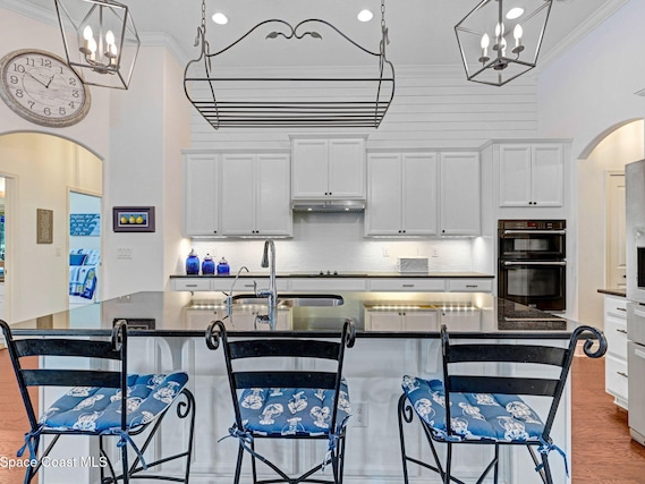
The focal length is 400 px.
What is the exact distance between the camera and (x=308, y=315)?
77.7 inches

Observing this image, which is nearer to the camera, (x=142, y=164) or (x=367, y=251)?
(x=142, y=164)

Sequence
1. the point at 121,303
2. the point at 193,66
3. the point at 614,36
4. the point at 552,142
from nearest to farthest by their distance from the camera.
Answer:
the point at 121,303 → the point at 614,36 → the point at 552,142 → the point at 193,66

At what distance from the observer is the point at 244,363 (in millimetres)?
1992

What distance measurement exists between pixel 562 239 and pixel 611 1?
2.26 metres

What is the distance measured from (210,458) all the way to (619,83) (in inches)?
175

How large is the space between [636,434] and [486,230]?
243cm

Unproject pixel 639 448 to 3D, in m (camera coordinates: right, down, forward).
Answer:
(1.97, 1.28, 2.53)

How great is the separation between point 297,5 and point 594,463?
165 inches

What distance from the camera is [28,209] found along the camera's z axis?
4.98 meters

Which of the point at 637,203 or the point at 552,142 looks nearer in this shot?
the point at 637,203

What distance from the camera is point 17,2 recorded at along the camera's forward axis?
3.73 meters

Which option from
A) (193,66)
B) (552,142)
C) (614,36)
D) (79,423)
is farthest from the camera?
(193,66)

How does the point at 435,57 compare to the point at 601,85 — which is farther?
the point at 435,57

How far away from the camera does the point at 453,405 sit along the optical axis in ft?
5.11

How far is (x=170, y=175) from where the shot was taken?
4497 millimetres

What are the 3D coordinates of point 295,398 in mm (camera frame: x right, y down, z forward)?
(-109, 624, 1598)

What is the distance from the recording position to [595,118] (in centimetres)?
400

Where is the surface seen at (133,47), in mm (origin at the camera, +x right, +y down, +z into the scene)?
(-2024, -2083, 4253)

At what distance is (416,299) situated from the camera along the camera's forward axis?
101 inches

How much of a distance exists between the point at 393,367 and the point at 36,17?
15.2ft

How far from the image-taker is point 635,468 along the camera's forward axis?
2312 millimetres

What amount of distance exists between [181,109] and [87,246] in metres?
5.52
